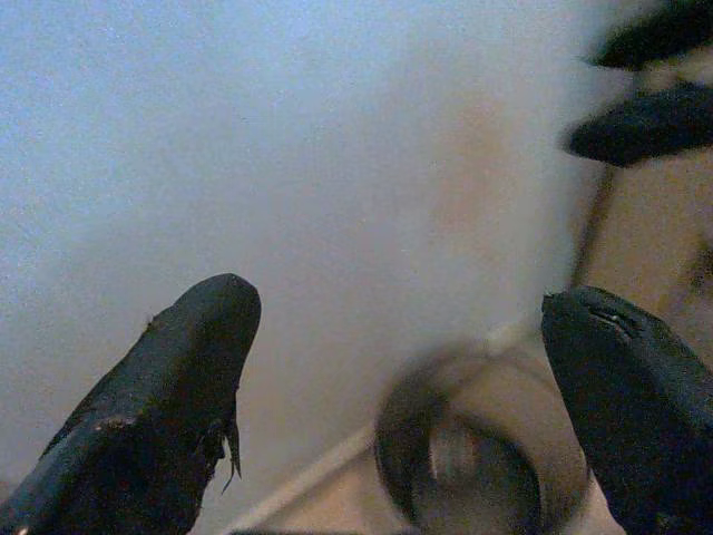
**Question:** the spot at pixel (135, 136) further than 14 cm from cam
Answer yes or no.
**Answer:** Yes.

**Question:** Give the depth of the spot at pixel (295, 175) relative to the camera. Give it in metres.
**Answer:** 0.354 m from the camera.

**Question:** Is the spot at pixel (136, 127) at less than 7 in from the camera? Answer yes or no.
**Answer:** No.

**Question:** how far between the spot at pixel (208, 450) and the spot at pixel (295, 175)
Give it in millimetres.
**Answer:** That's roughly 297 mm.

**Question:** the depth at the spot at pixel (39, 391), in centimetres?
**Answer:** It's about 33.5 cm away.

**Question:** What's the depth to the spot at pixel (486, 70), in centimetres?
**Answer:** That's 39.9 cm.

